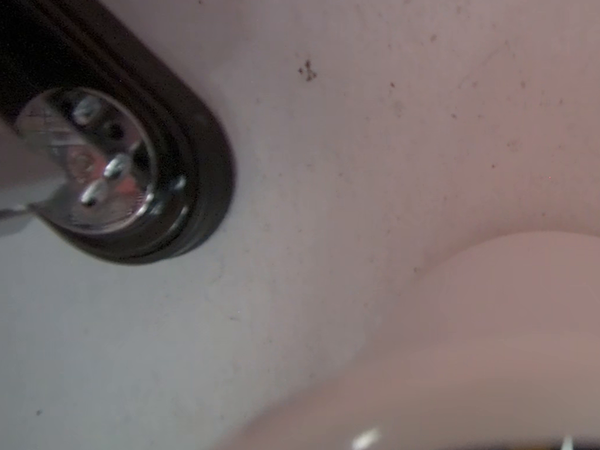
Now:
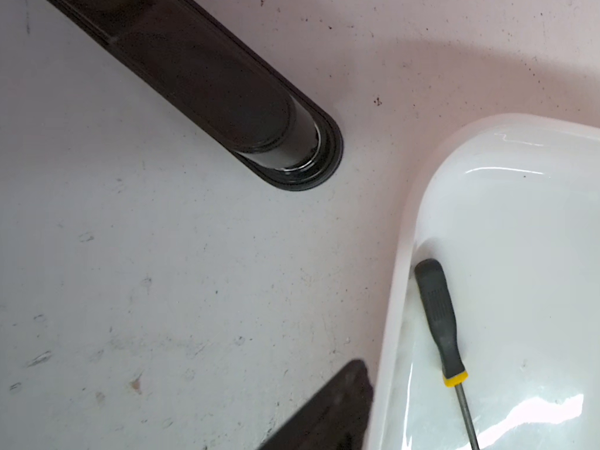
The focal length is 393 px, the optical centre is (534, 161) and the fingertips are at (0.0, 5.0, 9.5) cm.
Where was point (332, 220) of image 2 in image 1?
[221, 314]
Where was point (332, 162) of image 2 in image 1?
[198, 215]
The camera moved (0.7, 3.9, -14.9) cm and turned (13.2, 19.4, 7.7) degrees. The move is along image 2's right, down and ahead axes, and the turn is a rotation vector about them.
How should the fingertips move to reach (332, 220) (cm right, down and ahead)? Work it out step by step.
Same point in image 1: (221, 314)
Lens distortion: small
Without the rotation = (221, 314) rotated by (-13.2, -19.4, -7.7) degrees = (-155, 644)
Shift in x = -155 - 332 = -487 px
Pixels from centre = -155 - 534 = -689 px
Depth = (focal length · move right - pixels from centre · move ahead) / shift = (393 · 0.7 - (-689) · (-14.9)) / (-487) = (275.1 - 10266.1) / (-487) = -9991 / (-487) = 20.5 cm
Right of the camera ≈ -10.5 cm
Down from the camera ≈ 2.8 cm
Offset = (right, down, depth) - fingertips = (-10.5, 2.8, 20.5) - (0.0, 5.0, 9.5) = (-10.5, -2.2, 11.0) cm
Between the fingers? no
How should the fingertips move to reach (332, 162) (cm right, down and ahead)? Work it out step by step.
Same point in image 1: (198, 215)
Lens distortion: small
Without the rotation = (198, 215) rotated by (-13.2, -19.4, -7.7) degrees = (-184, 462)
Shift in x = -184 - 332 = -516 px
Pixels from centre = -184 - 534 = -718 px
Depth = (focal length · move right - pixels from centre · move ahead) / shift = (393 · 0.7 - (-718) · (-14.9)) / (-516) = (275.1 - 10698.2) / (-516) = -10423.1 / (-516) = 20.2 cm
Right of the camera = (x - centre x) · depth / focal length = (332 - 534) · 20.2 / 393 = -10.4 cm
Down from the camera = (y - centre y) · depth / focal length = (162 - 161) · 20.2 / 393 = 0.1 cm
Offset = (right, down, depth) - fingertips = (-10.4, 0.1, 20.2) - (0.0, 5.0, 9.5) = (-10.4, -4.9, 10.7) cm
Between the fingers? no
